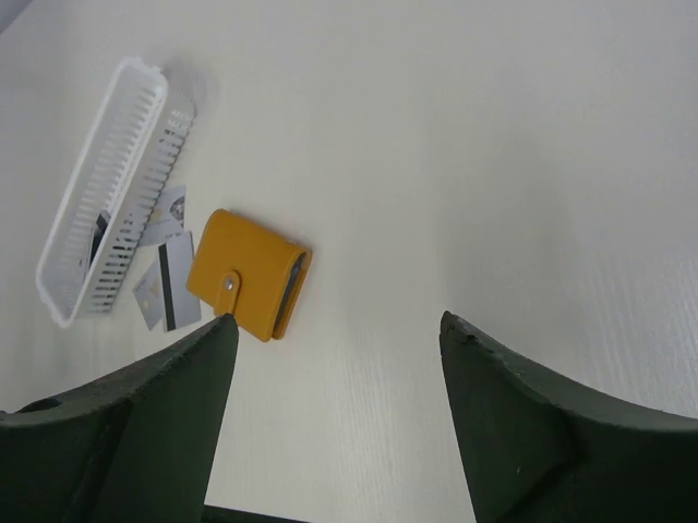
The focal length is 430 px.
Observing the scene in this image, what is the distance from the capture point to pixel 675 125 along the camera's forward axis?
206 mm

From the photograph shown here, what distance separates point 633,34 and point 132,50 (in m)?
0.50

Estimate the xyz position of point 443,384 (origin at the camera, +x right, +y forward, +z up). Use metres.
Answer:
(0.056, 0.255, -0.071)

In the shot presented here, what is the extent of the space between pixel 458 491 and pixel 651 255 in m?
0.16

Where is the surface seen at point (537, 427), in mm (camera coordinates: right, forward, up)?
(34, 76, -29)

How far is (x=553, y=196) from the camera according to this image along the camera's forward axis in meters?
0.23

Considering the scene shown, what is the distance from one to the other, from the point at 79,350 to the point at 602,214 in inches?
20.78

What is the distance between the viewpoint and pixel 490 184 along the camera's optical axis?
25.2cm

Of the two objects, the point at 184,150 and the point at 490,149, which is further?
the point at 184,150

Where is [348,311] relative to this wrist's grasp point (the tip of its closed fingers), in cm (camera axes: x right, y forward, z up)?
(0.3, 14.7, -1.2)

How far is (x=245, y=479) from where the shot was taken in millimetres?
331

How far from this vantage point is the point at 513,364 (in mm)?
98

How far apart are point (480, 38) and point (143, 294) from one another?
0.37 metres

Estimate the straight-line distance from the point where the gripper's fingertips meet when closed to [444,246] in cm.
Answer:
13.4

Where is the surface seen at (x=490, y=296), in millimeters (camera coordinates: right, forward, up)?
(81, 245, -18)

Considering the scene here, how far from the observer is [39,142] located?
60.1 centimetres

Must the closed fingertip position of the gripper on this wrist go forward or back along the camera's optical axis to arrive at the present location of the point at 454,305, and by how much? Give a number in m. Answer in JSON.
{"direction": "forward", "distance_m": 0.107}

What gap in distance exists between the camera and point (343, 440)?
0.29 m

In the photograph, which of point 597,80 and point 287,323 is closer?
point 597,80

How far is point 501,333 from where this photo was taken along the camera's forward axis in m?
0.24

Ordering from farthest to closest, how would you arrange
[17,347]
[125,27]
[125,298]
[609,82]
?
[17,347]
[125,27]
[125,298]
[609,82]

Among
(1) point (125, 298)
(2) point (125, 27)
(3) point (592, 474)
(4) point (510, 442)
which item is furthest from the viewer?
(2) point (125, 27)

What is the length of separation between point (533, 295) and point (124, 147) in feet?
1.43

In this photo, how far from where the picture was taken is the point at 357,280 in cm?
29.5

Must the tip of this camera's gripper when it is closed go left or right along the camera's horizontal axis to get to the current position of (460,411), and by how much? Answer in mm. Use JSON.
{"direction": "right", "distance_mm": 36}

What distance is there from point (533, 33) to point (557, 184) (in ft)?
0.30

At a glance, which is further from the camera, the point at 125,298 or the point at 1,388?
the point at 1,388
